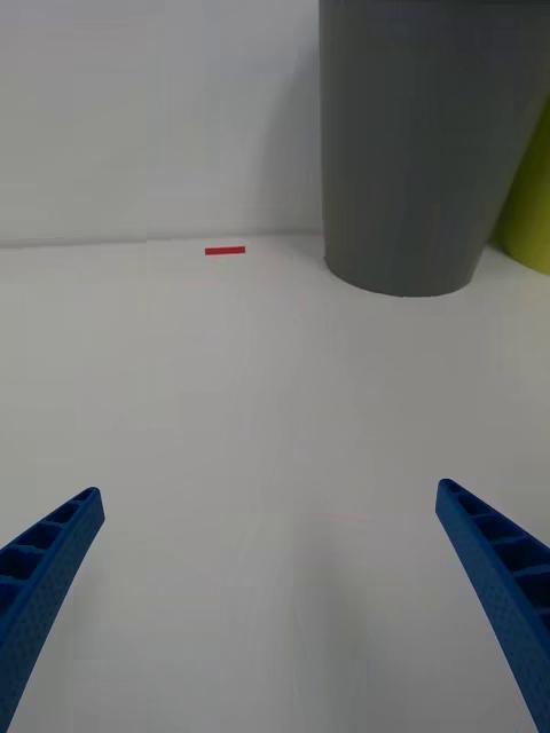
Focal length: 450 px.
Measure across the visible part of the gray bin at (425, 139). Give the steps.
Real size ≈ 16.9 cm
Edge pixels: (321, 148), (525, 148)
Size in the image = 525 - 321 = 204 px
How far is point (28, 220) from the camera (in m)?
0.499
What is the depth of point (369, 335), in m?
0.372
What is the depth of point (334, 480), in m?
0.250
